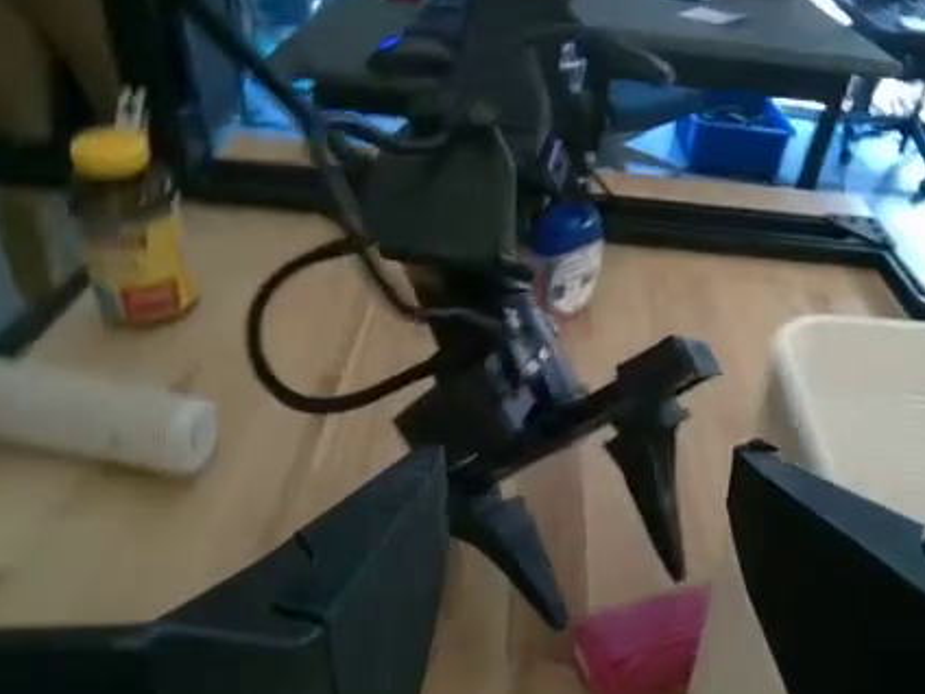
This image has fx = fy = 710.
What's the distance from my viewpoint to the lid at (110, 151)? 481 mm
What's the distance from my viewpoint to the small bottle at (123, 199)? 488 mm
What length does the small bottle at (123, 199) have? 144 mm
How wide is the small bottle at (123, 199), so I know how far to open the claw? 66 mm
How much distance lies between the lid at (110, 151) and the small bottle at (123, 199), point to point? 33 mm
